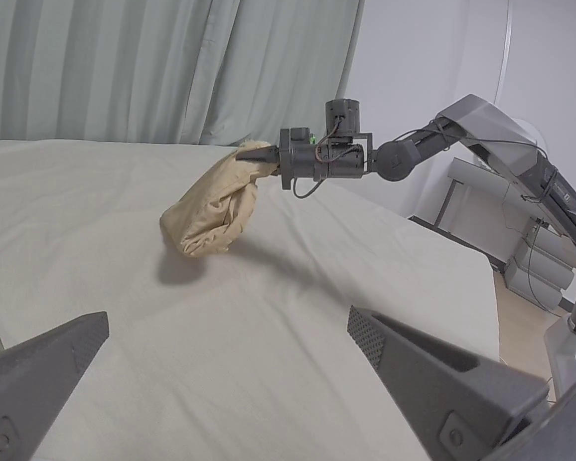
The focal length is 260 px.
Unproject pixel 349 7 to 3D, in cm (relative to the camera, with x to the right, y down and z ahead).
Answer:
(58.4, -168.7, 159.5)

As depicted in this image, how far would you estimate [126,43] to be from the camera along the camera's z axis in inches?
29.72

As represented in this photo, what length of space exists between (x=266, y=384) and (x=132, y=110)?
1.180 m

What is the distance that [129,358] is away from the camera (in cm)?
25.2

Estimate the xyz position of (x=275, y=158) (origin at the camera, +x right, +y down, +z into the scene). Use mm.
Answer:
(-17, -113, 400)

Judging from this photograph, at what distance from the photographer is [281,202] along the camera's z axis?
864 mm

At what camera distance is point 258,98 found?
4.742 ft

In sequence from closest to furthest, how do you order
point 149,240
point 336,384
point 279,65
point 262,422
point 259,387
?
point 262,422, point 259,387, point 336,384, point 149,240, point 279,65

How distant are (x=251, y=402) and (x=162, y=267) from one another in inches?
9.98

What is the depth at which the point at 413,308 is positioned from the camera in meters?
0.546

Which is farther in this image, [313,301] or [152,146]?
[152,146]

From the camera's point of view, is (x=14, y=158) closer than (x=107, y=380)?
No

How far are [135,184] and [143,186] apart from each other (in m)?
0.024

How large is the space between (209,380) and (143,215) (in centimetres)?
38.9

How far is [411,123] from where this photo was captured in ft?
6.156

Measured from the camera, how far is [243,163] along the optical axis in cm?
39.6

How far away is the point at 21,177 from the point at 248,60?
49.88 inches

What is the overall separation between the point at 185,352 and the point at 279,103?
1.641 m

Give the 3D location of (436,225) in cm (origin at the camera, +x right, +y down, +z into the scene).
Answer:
(134.6, -1.4, 228.3)

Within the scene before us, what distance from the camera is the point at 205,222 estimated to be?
1.194 ft

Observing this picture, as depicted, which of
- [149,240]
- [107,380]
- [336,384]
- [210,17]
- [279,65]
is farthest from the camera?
[279,65]

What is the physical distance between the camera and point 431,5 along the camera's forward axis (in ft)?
4.843

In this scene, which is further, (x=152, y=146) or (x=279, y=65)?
(x=279, y=65)
